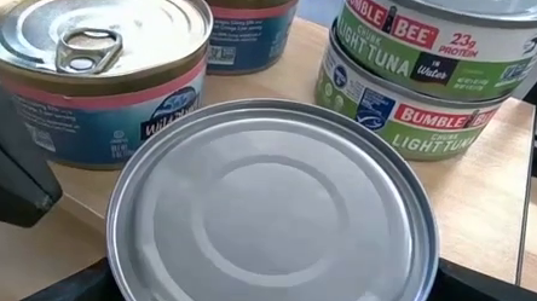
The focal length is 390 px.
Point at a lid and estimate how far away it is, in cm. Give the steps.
Position in the image: (271, 230)
Edge pixels: (108, 239), (437, 239)
Apparent span = 437 − 108 = 329 px
True span ≈ 7.8 cm
Distance from the camera = focal length × true span / apparent span = 390 × 7.8 / 329 = 9.2 cm
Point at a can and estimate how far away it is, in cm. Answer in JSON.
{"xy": [451, 41], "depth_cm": 13.0}
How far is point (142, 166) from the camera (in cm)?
10.5
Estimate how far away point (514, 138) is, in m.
0.189
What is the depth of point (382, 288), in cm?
8.9
